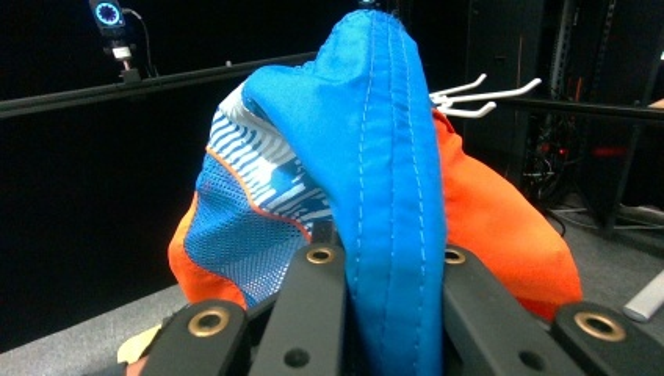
**Question:** Say which is more distant from the camera: the spot at pixel (44, 38) or the spot at pixel (617, 240).
**Answer:** The spot at pixel (617, 240)

**Question:** Say which is more distant from the camera: the spot at pixel (121, 97) or the spot at pixel (390, 334).
**Answer:** The spot at pixel (121, 97)

**Question:** Say which is more distant from the camera: the spot at pixel (64, 207) or the spot at pixel (306, 267).
**Answer:** The spot at pixel (64, 207)

**Question:** Judging from the image, how far is the spot at pixel (121, 97) from the spot at pixel (44, 38)?
**Answer:** 250 mm

**Question:** Checking: how far is the spot at pixel (61, 304) from my camera right now?
**Answer:** 1300 mm

**Question:** Tell me how far it is between the spot at pixel (61, 304) and the spot at pixel (617, 240).
**Answer:** 2495 mm

